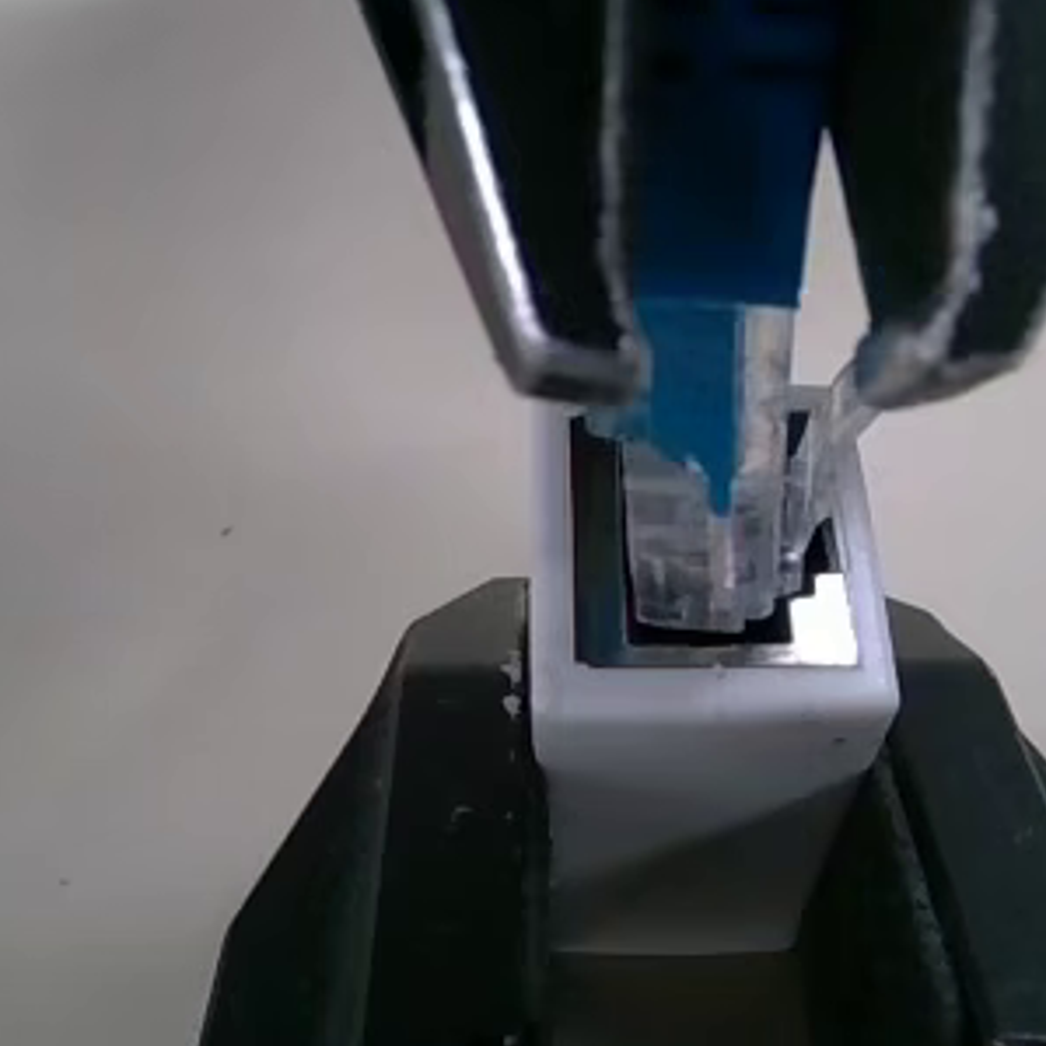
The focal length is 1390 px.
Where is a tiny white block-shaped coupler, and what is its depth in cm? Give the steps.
Location: (704, 764)
Opposite edges: (533, 682), (893, 682)
Apparent size = 893 - 533 = 360 px
True size ≈ 1.8 cm
Depth = focal length × true size / apparent size = 1390 × 1.8 / 360 = 7.0 cm
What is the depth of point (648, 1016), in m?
0.087
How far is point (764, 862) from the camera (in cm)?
7.9
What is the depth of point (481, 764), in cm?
6.9
